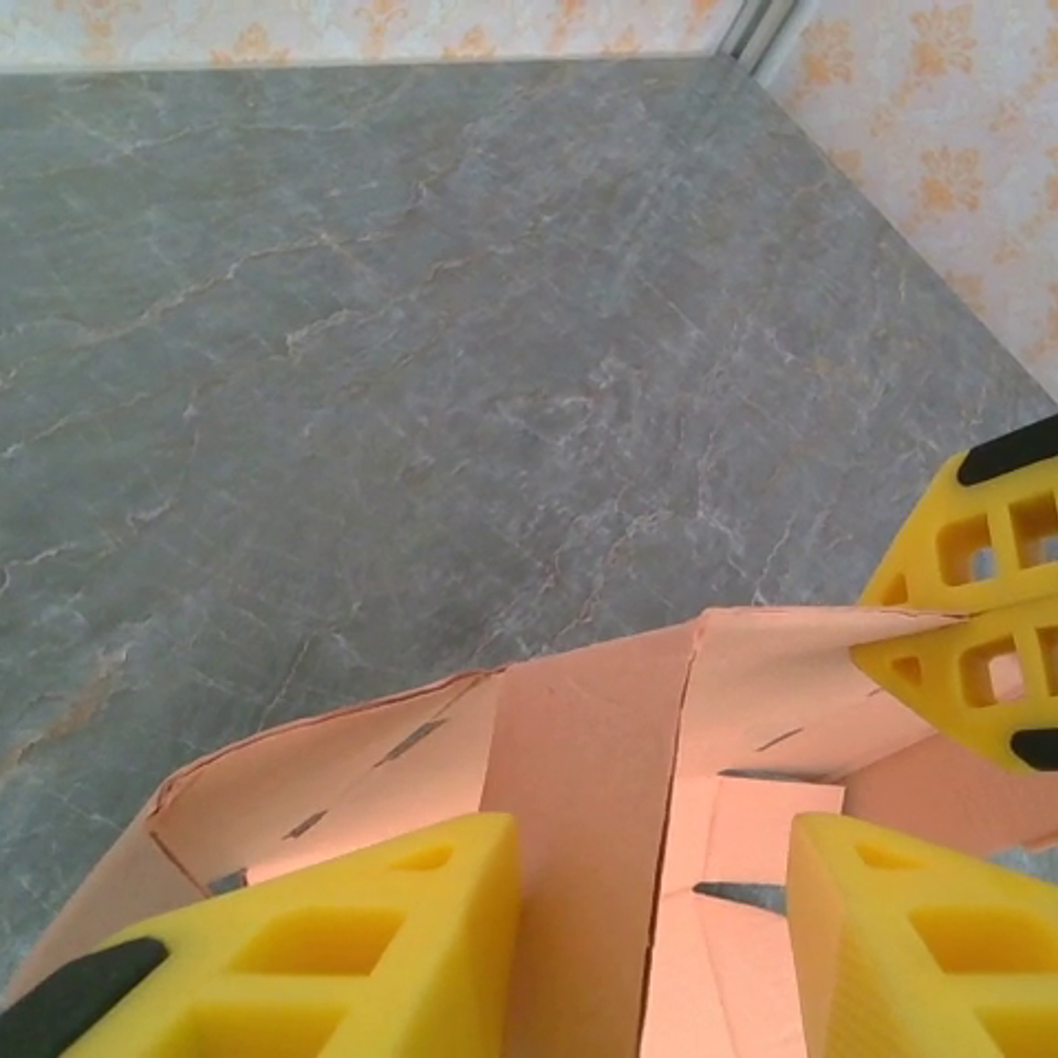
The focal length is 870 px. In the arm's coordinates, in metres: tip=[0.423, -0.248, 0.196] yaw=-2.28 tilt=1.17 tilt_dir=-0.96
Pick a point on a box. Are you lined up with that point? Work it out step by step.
Box: pixel (589, 752)
Going straight down, the gripper lands at: (652, 851)
Error right in the picture ~ -0.008 m
Error up in the picture ~ 0.009 m
Picture right, in the arm's axes = (cos(yaw), sin(yaw)) = (cos(-2.28), sin(-2.28)) = (-0.651, -0.759)
Picture up, in the arm's axes = (-sin(yaw), cos(yaw)) = (0.759, -0.651)
Move = error right * picture right + error up * picture up = -0.008 * (-0.651, -0.759) + 0.009 * (0.759, -0.651) = (0.012, 0.000) m
Target = tip + move = (0.423, -0.248) + (0.012, 0.000) = (0.435, -0.248) m
Distance to move = sqrt(0.012**2 + 0.000**2) = 0.012 m
Lined up (within 0.02 m)? 0.012 < 0.02, so yes
